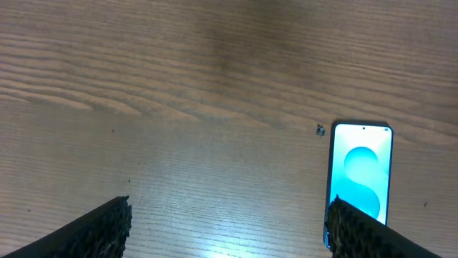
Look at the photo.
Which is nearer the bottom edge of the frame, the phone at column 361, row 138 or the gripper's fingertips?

The gripper's fingertips are closer to the bottom edge than the phone at column 361, row 138.

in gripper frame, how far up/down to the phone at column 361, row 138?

You'd move 63mm down.

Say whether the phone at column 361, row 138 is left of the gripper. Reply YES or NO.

NO

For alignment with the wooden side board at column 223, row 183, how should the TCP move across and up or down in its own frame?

Shift 8mm left and 114mm down.

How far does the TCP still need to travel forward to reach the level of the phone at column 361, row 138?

It's 179mm.

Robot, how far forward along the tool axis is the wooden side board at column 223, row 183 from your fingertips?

About 159mm along the axis.

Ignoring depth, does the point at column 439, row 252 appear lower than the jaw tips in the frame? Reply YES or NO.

YES.

